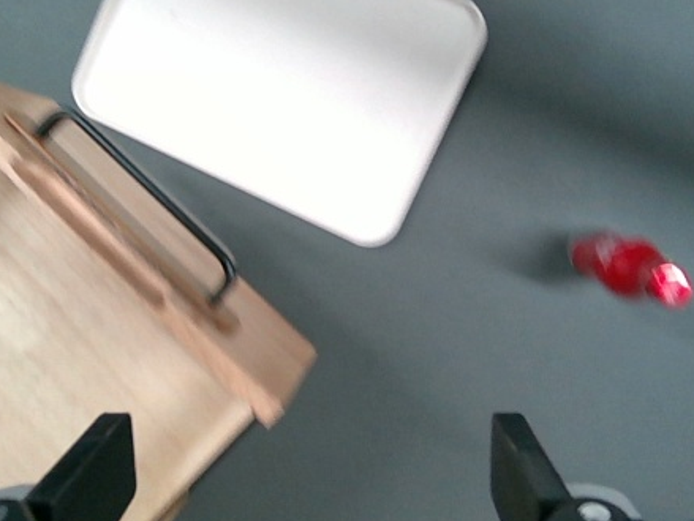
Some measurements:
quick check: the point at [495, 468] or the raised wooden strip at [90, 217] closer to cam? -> The point at [495, 468]
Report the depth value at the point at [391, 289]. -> 651 millimetres
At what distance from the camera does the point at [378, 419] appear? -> 670 millimetres
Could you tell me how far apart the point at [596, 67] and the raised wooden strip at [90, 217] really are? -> 503 millimetres
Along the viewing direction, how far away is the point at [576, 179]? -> 620 millimetres
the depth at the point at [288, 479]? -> 687 millimetres
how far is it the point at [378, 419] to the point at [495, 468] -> 547 millimetres
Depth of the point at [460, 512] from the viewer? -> 673 millimetres
